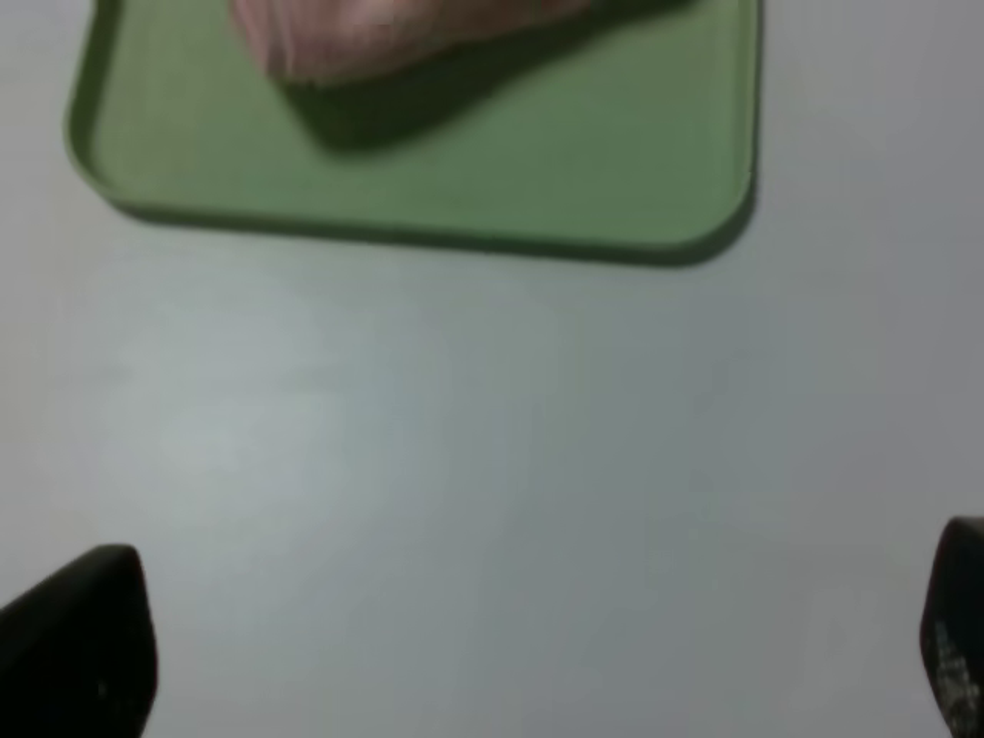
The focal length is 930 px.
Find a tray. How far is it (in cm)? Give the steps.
Pixel: (592, 134)
Edge pixels: (66, 130), (754, 130)
Apparent size = 754 − 66 = 688 px
Actual size ≈ 26.8 cm
Depth = focal length × actual size ÷ apparent size = 930 × 26.8 ÷ 688 = 36.2 cm
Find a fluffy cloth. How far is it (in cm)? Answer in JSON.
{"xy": [329, 42], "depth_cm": 34.1}
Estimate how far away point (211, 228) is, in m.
0.366
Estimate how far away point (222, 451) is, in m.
0.342
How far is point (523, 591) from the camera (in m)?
0.324
